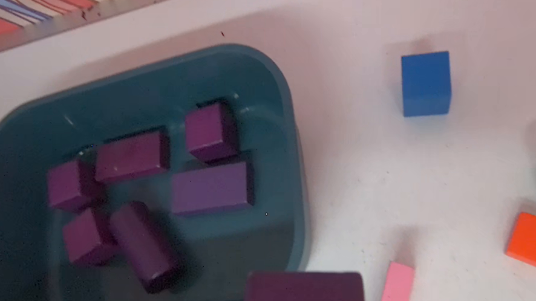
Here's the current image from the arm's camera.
(1) the light blue cube broader than 4.4 cm
Solution: Nope
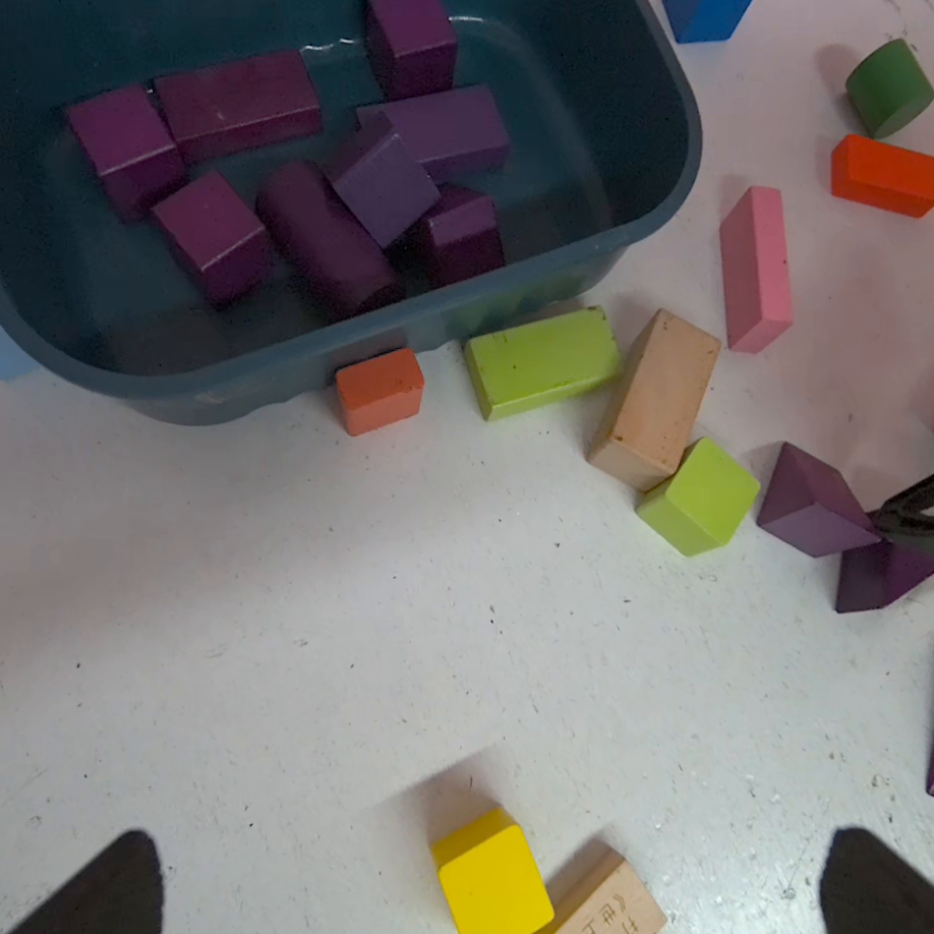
(2) the green cube seen at <694, 507> broader than 8 cm
Solution: Nope
